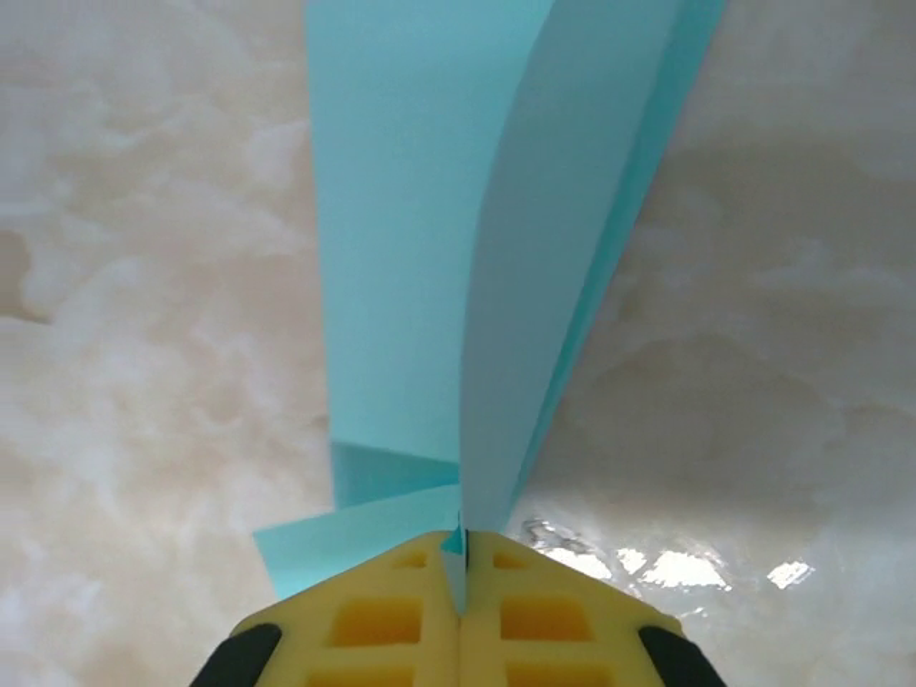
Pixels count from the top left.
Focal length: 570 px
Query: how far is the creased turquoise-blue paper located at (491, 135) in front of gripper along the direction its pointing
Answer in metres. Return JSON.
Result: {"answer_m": 0.053}
